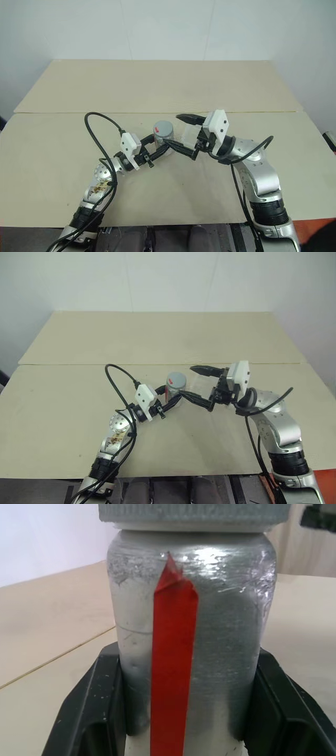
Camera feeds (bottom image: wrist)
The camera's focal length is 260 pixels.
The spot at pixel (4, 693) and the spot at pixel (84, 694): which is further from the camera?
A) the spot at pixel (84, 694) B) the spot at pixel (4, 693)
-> B
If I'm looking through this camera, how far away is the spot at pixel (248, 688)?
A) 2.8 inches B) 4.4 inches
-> A
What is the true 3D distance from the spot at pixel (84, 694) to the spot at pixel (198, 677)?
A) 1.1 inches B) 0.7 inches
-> A
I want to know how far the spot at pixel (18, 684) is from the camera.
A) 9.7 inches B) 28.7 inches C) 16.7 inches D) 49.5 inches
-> A
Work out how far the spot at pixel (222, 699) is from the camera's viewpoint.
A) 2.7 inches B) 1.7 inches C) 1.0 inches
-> A
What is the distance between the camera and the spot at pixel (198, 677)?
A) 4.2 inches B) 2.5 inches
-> B
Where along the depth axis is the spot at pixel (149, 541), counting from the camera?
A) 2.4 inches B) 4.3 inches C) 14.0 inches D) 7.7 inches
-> A
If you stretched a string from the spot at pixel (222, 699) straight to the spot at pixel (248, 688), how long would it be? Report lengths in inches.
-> 0.4 inches
